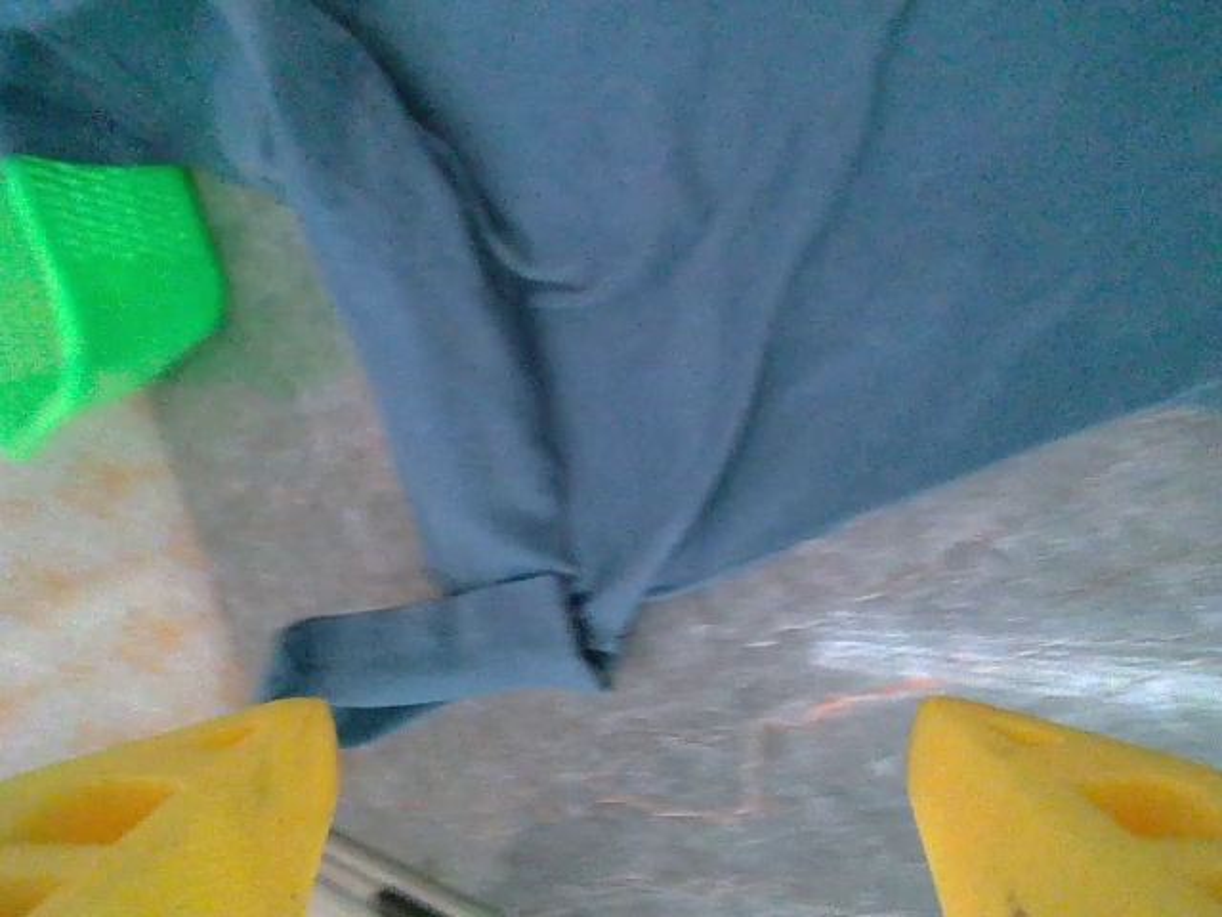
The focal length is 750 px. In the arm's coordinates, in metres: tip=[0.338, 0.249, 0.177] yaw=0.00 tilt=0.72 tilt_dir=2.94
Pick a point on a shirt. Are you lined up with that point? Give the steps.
Shirt: at (726, 287)
Going straight down, the gripper lands at: (983, 446)
Gap right in the picture ~ -0.083 m
Gap up in the picture ~ 0.037 m
Picture right, in the arm's axes = (cos(yaw), sin(yaw)) = (cos(0.00), sin(0.00)) = (1.000, 0.000)
Picture up, in the arm's axes = (-sin(yaw), cos(yaw)) = (0.000, 1.000)
Move = gap right * picture right + gap up * picture up = -0.083 * (1.000, 0.000) + 0.037 * (0.000, 1.000) = (-0.083, 0.037) m
New position = tip + move = (0.338, 0.249) + (-0.083, 0.037) = (0.255, 0.286) m
Length of the move = sqrt((-0.083)**2 + 0.037**2) = 0.091 m
Lined up (within 0.02 m)? 0.091 >= 0.02, so no
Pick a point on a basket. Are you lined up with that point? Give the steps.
Basket: at (86, 287)
Going straight down, the gripper lands at: (983, 446)
Gap right in the picture ~ -0.391 m
Gap up in the picture ~ 0.026 m
Picture right, in the arm's axes = (cos(yaw), sin(yaw)) = (cos(0.00), sin(0.00)) = (1.000, 0.000)
Picture up, in the arm's axes = (-sin(yaw), cos(yaw)) = (0.000, 1.000)
Move = gap right * picture right + gap up * picture up = -0.391 * (1.000, 0.000) + 0.026 * (0.000, 1.000) = (-0.391, 0.026) m
New position = tip + move = (0.338, 0.249) + (-0.391, 0.026) = (-0.053, 0.275) m
Length of the move = sqrt((-0.391)**2 + 0.026**2) = 0.392 m
Lined up (within 0.02 m)? 0.392 >= 0.02, so no
